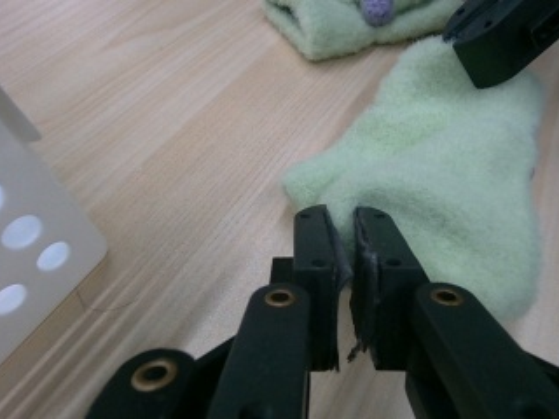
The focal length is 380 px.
How much farther from the viewer is point (348,86) than point (479,255)?
1. 9.9 cm
2. 2.2 cm
3. 21.0 cm
4. 4.7 cm
1. 9.9 cm
How far away from the viewer does point (247,231) sit?
1. 14.0 cm
2. 27.9 cm
3. 7.0 cm
4. 55.4 cm
1. 14.0 cm
Determine whether point (98,336) is positioned farther from the camera than point (262,121).
1. Yes
2. No
2. No
From where the camera sits, does point (149,79) lie nearer than point (399,337)?
1. No
2. Yes
1. No
